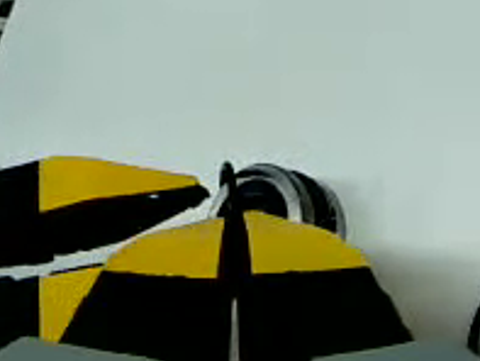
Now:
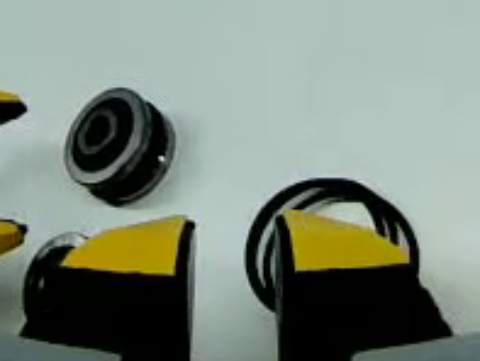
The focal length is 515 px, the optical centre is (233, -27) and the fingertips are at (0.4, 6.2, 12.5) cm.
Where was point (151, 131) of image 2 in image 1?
[314, 216]
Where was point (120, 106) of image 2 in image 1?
[265, 188]
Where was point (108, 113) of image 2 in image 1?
[257, 195]
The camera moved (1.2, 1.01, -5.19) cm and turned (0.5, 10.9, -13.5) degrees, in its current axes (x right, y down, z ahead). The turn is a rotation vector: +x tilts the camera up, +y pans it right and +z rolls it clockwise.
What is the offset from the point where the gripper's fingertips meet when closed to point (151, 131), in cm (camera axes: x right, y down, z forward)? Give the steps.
In image 1: (314, 216)
Lens distortion: too large to triangulate
Depth by eye ~ 17.5 cm
Right of the camera ~ -2.9 cm
Down from the camera ~ 5.6 cm
Offset = (right, down, depth) - fingertips = (-2.9, 5.6, 17.5) - (0.4, 6.2, 12.5) = (-3.3, -0.6, 5.0) cm
Would closing now pinch that exact spot? no
